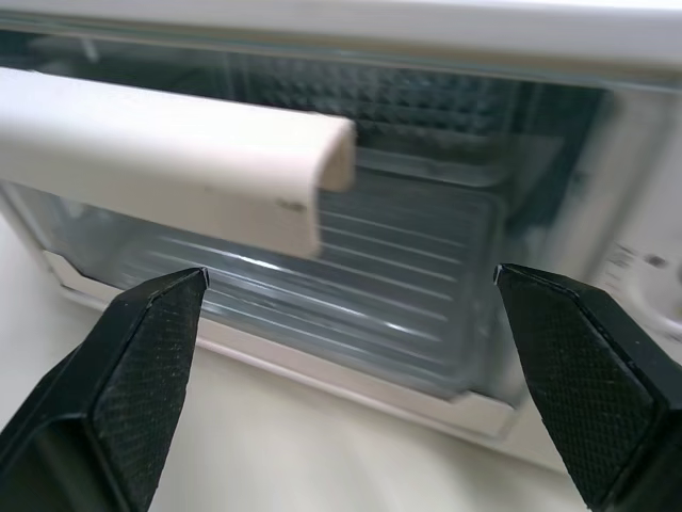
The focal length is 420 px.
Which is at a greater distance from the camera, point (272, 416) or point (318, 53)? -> point (272, 416)
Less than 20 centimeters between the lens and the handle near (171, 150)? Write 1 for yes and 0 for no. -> 1
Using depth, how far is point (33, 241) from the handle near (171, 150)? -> around 18.7 centimeters
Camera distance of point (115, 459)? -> around 5.9 centimeters
